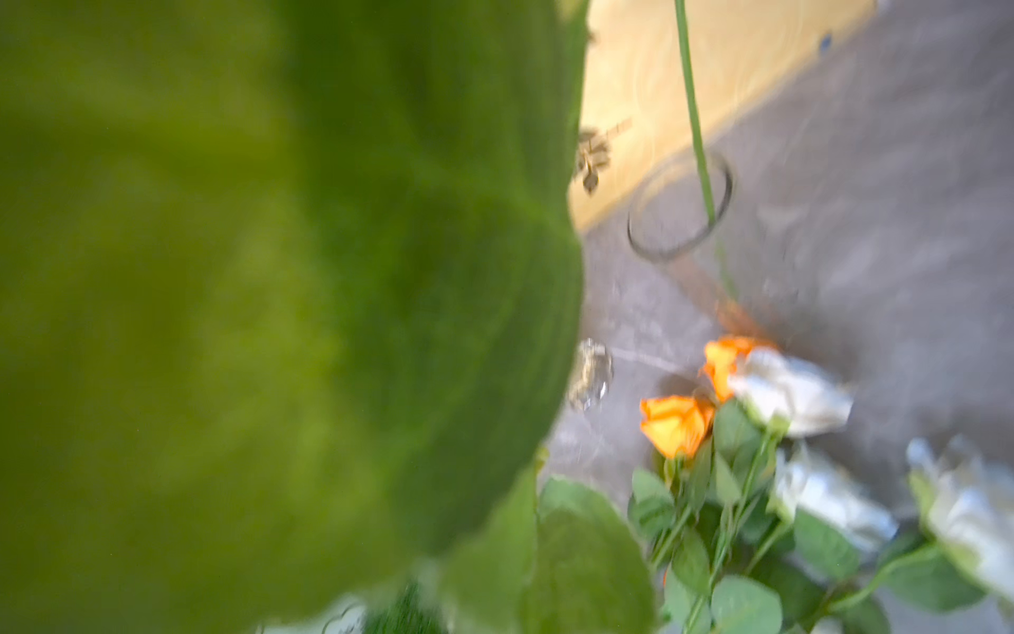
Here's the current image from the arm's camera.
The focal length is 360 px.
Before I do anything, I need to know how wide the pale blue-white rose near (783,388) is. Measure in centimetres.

I'd estimate 4.9 cm.

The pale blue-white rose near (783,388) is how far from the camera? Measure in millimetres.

The pale blue-white rose near (783,388) sits about 259 mm away.

